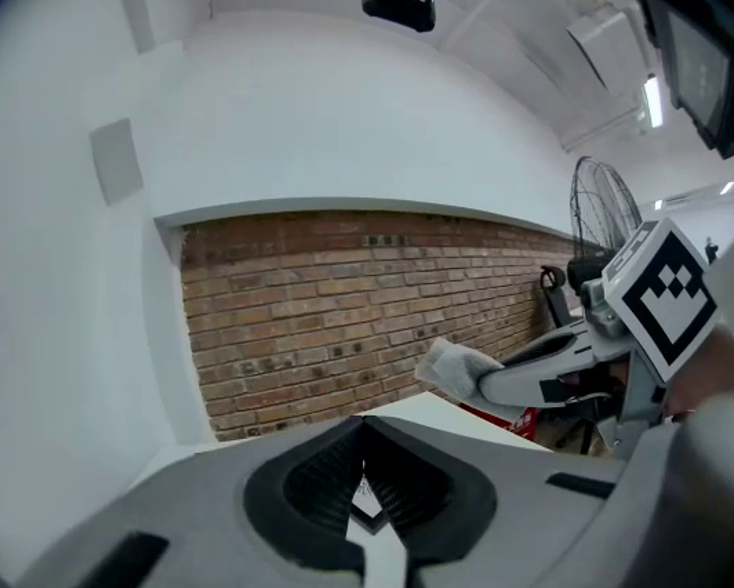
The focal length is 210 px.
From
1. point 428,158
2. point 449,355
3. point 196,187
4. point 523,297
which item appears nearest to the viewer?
point 449,355

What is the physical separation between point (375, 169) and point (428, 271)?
48.2 centimetres

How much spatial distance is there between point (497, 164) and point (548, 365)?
1444 mm

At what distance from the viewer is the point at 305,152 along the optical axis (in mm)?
646

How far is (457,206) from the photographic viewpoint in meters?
0.87

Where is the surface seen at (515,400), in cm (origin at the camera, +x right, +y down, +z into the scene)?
(11.5, 7.9, 12.9)

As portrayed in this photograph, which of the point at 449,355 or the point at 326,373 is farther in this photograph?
the point at 326,373

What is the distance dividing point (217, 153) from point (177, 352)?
656 millimetres

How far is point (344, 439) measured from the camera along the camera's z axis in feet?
0.26

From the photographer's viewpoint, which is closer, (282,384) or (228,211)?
(228,211)

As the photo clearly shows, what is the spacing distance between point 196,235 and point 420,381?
106.1 centimetres

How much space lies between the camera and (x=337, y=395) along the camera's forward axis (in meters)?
0.71

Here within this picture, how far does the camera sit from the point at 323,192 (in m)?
0.65

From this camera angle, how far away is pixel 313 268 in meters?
0.76

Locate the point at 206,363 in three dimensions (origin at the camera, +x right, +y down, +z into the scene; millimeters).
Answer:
(-549, 227, 577)

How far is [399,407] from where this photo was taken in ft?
1.72

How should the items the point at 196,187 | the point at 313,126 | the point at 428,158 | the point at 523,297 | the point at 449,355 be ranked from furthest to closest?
the point at 523,297 > the point at 428,158 > the point at 313,126 > the point at 196,187 > the point at 449,355

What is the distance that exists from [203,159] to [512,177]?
1.61m

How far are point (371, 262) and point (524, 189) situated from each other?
1251 mm

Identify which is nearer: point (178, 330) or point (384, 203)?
point (178, 330)

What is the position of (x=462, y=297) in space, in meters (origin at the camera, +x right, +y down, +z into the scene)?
(0.475, 0.011, 0.988)

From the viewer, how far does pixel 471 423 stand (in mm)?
392

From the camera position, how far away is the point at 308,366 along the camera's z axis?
2.284 ft
